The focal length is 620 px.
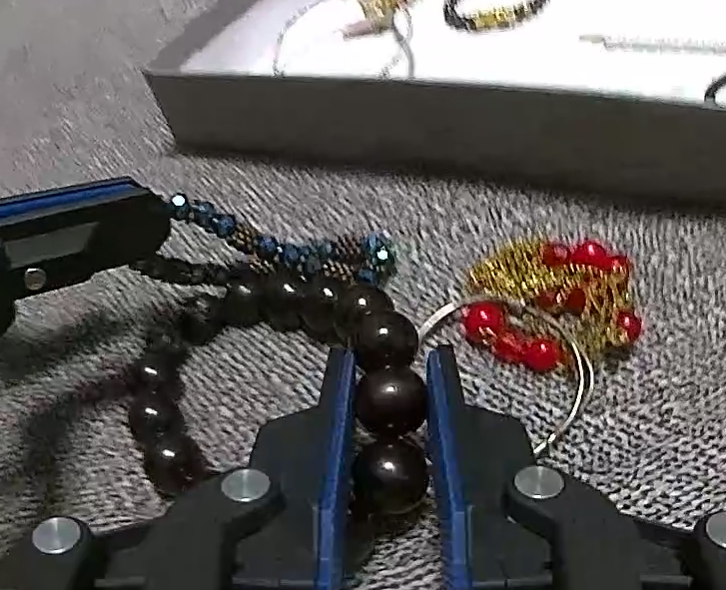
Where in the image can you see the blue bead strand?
(283,248)

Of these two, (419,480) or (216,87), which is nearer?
(419,480)

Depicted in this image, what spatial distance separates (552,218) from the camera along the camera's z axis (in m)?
0.169

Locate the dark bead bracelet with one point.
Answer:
(381,339)

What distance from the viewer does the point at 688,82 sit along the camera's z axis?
19.3 centimetres

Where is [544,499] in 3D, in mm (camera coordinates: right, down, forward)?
(24, 28, 77)

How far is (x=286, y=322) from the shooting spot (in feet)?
0.528

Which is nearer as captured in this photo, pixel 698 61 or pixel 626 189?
pixel 626 189

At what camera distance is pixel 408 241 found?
0.581 ft

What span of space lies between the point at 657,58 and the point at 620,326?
0.137m

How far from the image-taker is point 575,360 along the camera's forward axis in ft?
0.445

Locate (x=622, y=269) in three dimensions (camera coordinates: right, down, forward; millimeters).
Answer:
(64, -5, 142)

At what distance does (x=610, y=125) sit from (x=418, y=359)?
80 mm

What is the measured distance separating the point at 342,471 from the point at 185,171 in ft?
0.549

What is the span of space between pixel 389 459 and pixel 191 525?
0.156 ft

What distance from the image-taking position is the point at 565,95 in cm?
14.9

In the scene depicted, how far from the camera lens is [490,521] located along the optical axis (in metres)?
0.077

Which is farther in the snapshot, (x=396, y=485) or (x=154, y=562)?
(x=396, y=485)

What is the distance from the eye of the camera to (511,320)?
14.8 cm
